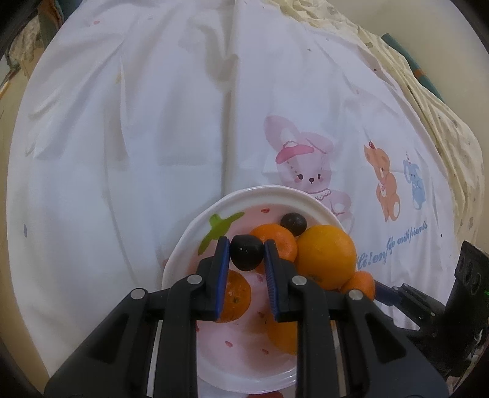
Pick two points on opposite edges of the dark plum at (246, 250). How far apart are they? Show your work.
Actual size ≈ 2.4 cm
Opposite edges: (246, 234), (246, 271)
Apparent size = 271 - 234 = 37 px
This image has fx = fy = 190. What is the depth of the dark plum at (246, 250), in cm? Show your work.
Depth = focal length × actual size / apparent size = 190 × 2.4 / 37 = 12.3 cm
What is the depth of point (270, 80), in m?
0.22
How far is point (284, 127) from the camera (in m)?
0.21
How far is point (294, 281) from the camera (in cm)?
7.6
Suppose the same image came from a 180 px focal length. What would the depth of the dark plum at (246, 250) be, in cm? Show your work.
Depth = focal length × actual size / apparent size = 180 × 2.4 / 37 = 11.7 cm
